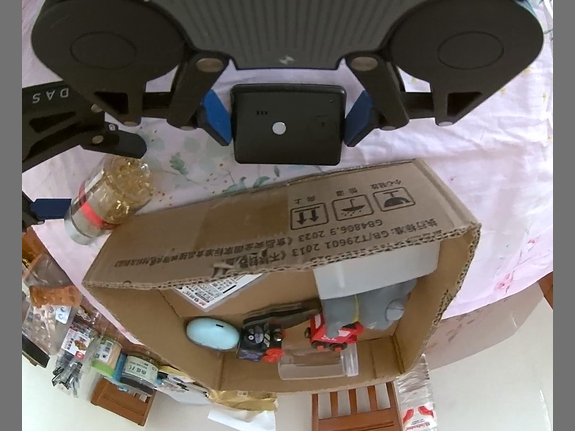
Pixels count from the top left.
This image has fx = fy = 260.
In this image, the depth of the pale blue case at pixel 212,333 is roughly ten inches.
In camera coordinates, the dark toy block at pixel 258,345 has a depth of ten inches.
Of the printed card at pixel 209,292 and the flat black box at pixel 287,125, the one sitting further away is the printed card.
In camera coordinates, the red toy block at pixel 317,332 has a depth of nine inches.
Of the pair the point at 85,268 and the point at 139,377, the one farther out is the point at 139,377.
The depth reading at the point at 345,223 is five inches.
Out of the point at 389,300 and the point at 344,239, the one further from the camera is the point at 389,300.
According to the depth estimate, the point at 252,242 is five inches from the camera.
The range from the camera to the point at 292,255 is five inches.
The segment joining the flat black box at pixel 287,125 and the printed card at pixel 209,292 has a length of six inches.
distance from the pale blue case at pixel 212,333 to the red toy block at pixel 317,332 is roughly four inches
